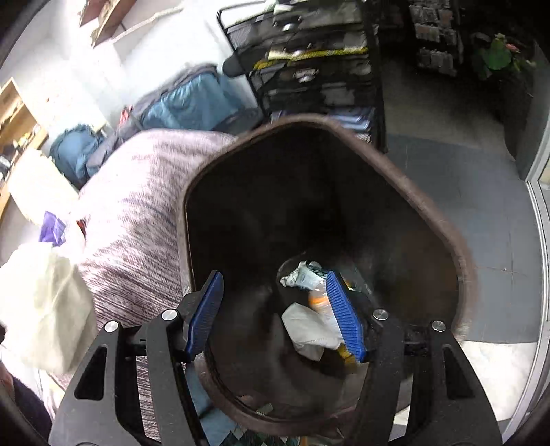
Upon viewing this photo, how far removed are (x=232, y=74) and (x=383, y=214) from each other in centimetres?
93.3

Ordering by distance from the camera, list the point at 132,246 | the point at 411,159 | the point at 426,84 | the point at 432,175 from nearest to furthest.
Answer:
the point at 132,246, the point at 432,175, the point at 411,159, the point at 426,84

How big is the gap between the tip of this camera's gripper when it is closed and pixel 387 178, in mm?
124

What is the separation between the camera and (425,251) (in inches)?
5.61

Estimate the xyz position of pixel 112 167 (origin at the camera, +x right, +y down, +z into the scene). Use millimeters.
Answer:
(-281, -94, 276)

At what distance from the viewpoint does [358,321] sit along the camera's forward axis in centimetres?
7.2

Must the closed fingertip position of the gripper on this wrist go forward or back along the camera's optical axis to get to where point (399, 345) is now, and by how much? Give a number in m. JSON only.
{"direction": "back", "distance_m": 0.076}

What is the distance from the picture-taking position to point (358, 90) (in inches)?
16.68

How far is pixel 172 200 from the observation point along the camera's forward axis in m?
0.230

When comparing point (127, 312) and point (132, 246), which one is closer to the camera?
point (127, 312)

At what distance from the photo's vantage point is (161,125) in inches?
27.49

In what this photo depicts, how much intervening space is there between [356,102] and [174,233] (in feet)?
1.678

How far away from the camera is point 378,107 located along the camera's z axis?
0.442 metres

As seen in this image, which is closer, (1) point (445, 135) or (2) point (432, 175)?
(2) point (432, 175)

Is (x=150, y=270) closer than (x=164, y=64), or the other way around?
(x=150, y=270)

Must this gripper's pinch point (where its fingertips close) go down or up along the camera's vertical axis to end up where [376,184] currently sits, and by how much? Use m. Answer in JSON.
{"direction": "up", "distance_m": 0.072}

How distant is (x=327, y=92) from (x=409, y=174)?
2.272 ft

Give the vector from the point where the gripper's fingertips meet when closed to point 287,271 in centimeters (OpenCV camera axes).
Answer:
(2.5, 7.2, 32.8)

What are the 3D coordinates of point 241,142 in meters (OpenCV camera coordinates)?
(-0.045, -0.103, 0.257)

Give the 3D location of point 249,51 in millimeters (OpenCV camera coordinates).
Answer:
(-70, -439, 412)

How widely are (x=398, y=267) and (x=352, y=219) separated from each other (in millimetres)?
113

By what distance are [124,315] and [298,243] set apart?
0.355 m

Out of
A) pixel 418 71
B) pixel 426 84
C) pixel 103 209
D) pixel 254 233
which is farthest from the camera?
pixel 418 71

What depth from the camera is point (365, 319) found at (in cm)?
7.2

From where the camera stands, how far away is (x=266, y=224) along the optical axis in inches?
14.35

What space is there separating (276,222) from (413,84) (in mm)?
2098

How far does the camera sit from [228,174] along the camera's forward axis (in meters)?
0.272
